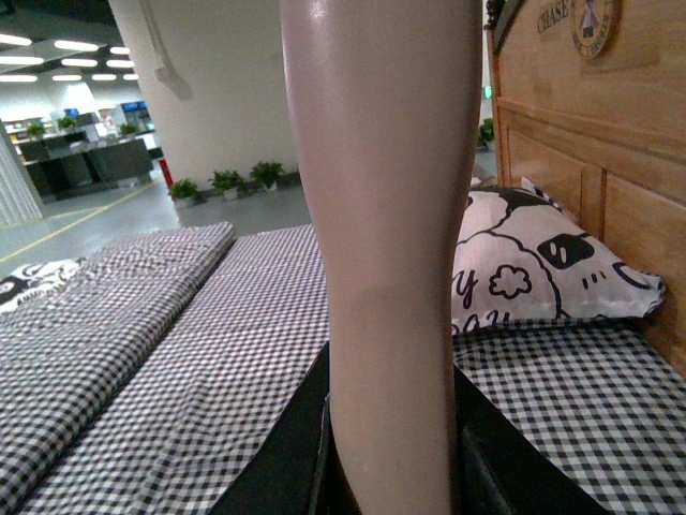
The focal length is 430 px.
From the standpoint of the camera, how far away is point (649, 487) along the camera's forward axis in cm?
47.7

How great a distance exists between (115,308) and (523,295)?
0.981 meters

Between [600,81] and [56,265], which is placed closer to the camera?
[600,81]

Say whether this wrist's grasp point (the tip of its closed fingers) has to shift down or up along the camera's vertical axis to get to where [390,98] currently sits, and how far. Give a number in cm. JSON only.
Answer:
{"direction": "up", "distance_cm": 5.1}

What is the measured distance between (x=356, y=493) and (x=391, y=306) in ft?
0.103

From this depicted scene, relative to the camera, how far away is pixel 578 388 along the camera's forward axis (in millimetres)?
618

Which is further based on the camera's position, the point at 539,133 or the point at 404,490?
the point at 539,133

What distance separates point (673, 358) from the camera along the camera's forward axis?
0.622 meters

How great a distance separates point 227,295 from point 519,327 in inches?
30.46

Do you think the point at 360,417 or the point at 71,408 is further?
the point at 71,408

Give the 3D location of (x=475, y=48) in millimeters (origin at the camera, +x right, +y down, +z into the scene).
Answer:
(24, -38, 76)

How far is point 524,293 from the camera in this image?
696mm

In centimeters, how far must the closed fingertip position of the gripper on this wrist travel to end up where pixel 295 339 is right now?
84.8

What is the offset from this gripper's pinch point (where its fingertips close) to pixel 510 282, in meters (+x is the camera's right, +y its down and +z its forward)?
(0.271, 0.011, 0.605)

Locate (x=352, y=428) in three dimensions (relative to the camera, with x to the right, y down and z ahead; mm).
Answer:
(2, 28, 72)

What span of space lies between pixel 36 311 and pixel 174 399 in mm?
632

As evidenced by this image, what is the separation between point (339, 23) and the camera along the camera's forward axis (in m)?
0.076

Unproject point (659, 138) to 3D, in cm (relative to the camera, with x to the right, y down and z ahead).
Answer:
(43.3, -16.9, 57.7)

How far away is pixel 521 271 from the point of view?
2.305 ft

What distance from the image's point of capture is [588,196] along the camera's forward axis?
2.628 ft

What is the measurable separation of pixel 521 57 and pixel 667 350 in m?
0.751

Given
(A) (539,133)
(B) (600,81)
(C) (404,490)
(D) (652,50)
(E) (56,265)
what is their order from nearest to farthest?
(C) (404,490) < (D) (652,50) < (B) (600,81) < (A) (539,133) < (E) (56,265)

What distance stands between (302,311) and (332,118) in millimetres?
973

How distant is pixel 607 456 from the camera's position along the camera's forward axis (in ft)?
1.704

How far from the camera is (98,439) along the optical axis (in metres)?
0.753

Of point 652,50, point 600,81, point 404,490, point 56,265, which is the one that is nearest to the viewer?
point 404,490

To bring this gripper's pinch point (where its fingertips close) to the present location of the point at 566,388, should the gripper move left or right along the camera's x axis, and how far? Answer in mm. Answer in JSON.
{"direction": "right", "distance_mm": 322}
